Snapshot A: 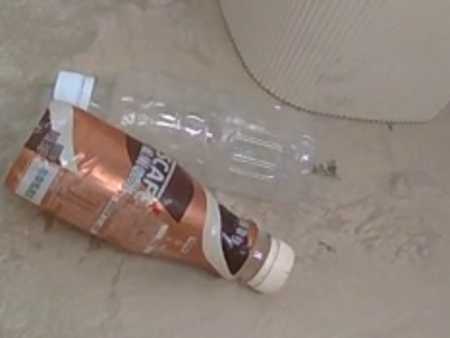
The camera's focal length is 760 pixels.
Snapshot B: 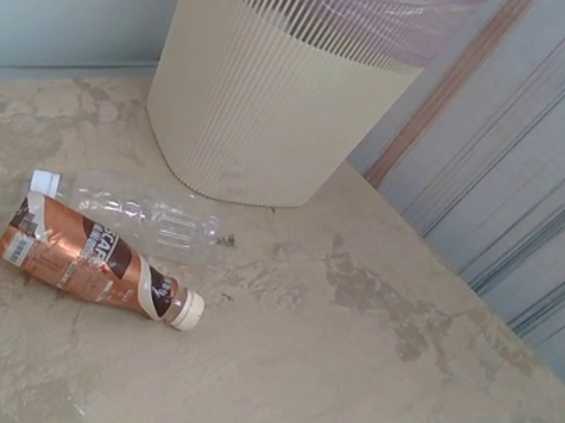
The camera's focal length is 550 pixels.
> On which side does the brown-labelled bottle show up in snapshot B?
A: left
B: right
A
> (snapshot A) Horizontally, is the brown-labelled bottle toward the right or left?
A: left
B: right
A
